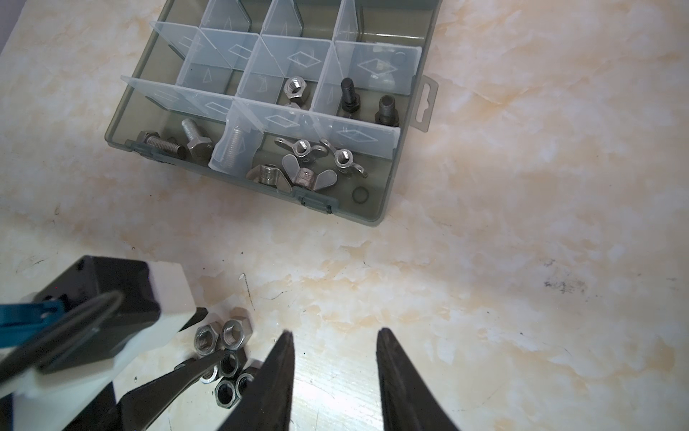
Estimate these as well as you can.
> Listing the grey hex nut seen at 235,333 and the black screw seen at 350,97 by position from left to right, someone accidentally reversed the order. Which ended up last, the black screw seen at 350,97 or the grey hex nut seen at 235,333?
the grey hex nut
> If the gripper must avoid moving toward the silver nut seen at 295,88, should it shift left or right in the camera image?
right
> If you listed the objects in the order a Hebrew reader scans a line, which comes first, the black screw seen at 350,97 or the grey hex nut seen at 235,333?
the black screw
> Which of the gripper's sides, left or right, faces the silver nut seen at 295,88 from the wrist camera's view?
left
